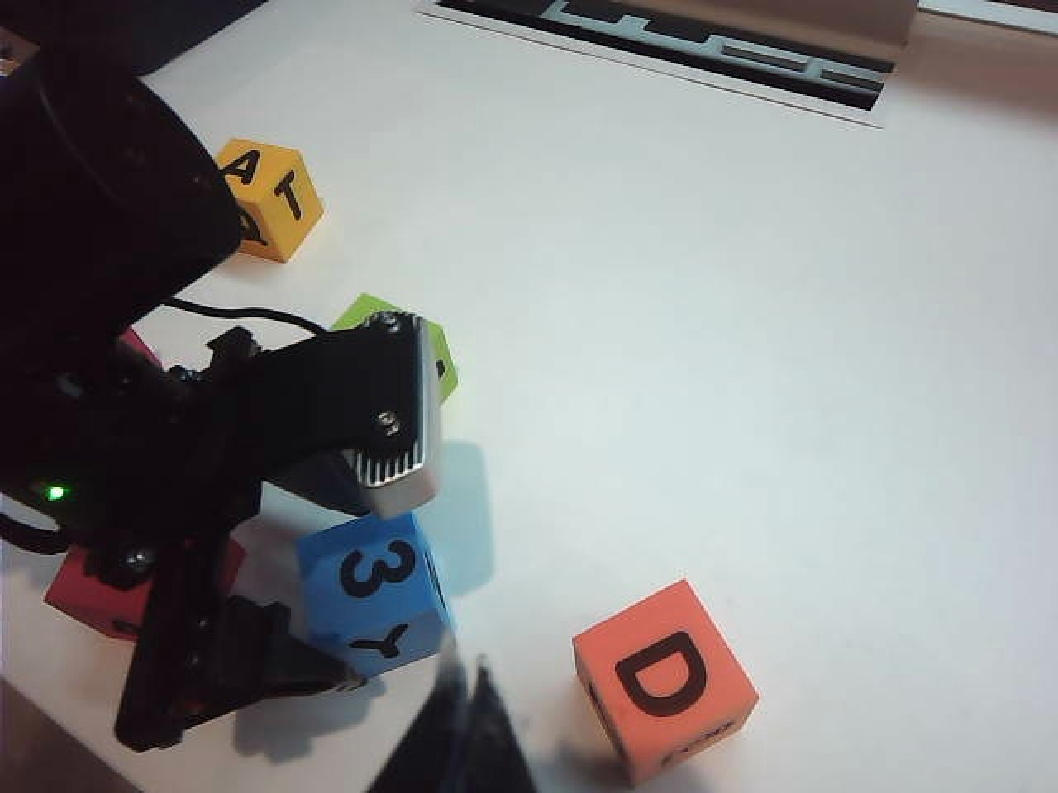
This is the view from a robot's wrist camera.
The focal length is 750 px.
Is the blue block @ 376,610 less wide than 10 cm?
Answer:
Yep.
The direction from the blue block @ 376,610 to the yellow block @ 270,182 in the image: down or up?
Answer:
Up.
What depth direction, closer to the camera or farther from it, takes the blue block @ 376,610 to the yellow block @ 270,182?
Answer:
Farther.
Holding the camera still, in which sideways direction must the yellow block @ 270,182 be moved to be centred in the image?
Answer:
Right.
